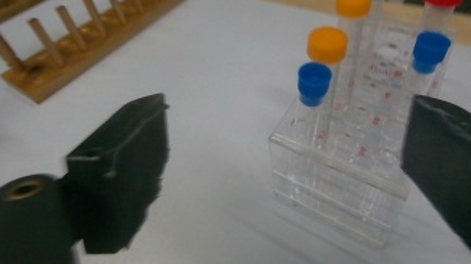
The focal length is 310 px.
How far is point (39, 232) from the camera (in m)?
0.05
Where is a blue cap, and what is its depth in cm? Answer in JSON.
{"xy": [314, 71], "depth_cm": 16.7}
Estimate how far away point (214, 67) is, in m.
0.35
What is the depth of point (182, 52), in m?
0.37
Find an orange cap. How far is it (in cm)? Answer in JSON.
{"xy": [327, 44], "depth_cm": 16.4}
